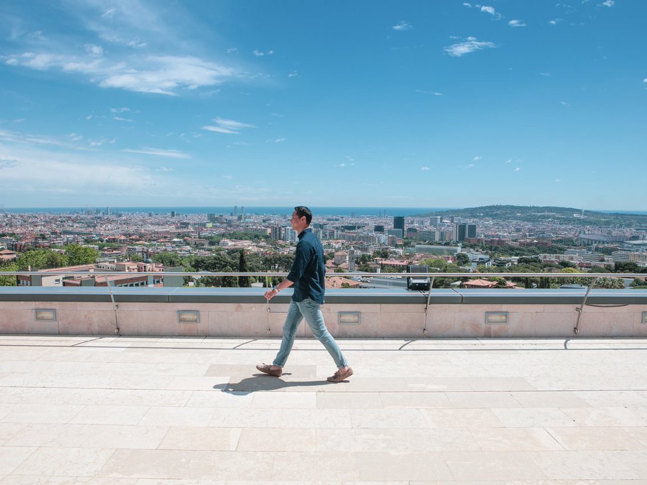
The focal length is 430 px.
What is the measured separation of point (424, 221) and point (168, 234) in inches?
1616

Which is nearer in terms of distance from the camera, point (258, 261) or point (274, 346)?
point (274, 346)

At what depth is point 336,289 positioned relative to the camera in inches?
245

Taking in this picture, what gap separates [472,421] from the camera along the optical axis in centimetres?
357

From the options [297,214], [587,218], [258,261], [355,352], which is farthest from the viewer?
[587,218]

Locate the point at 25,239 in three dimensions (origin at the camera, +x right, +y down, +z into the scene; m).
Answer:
(-34.36, -0.33, 48.62)

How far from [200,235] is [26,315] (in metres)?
61.7

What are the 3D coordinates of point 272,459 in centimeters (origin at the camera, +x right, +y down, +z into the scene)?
(-35, 150, 297)

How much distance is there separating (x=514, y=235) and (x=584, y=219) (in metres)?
6.09

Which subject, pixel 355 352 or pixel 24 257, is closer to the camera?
pixel 355 352

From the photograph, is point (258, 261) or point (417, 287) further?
point (258, 261)

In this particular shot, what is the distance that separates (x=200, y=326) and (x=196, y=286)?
1138 millimetres

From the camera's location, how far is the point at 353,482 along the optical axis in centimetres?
272

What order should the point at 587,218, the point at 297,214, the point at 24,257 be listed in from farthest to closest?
1. the point at 587,218
2. the point at 24,257
3. the point at 297,214

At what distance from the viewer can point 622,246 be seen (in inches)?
989

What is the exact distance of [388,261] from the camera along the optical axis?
57.5 feet

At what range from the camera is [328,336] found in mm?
4269

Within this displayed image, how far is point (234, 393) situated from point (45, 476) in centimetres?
166

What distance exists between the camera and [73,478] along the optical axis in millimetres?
2701

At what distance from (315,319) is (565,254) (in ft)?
85.0

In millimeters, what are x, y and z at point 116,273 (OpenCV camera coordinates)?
(-2624, 400, 5374)

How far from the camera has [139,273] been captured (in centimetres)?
530

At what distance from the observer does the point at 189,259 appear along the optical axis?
89.6ft
